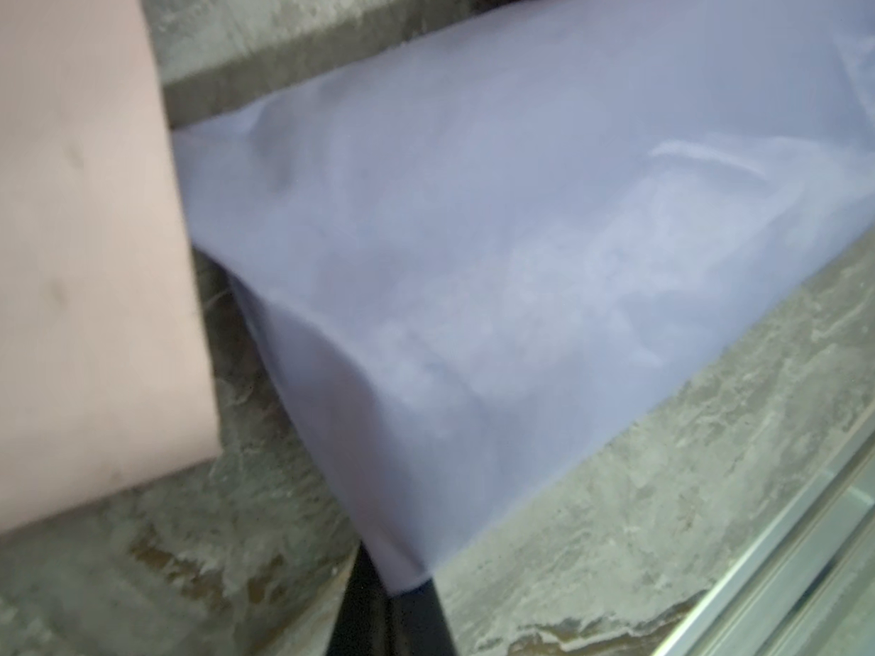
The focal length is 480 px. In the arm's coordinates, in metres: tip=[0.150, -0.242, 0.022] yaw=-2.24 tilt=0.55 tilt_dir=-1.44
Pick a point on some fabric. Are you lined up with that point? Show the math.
Fabric: at (503, 222)
Where the gripper would land: (373, 519)
Gap right in the picture ~ 0.009 m
Gap up in the picture ~ 0.059 m
Picture right, in the arm's axes = (cos(yaw), sin(yaw)) = (cos(-2.24), sin(-2.24)) = (-0.620, -0.784)
Picture up, in the arm's axes = (-sin(yaw), cos(yaw)) = (0.784, -0.620)
Move = gap right * picture right + gap up * picture up = 0.009 * (-0.620, -0.784) + 0.059 * (0.784, -0.620) = (0.041, -0.044) m
New position = tip + move = (0.150, -0.242) + (0.041, -0.044) = (0.191, -0.286) m
Distance to move = sqrt(0.041**2 + (-0.044)**2) = 0.060 m
Lined up (within 0.02 m)? 0.060 >= 0.02, so no
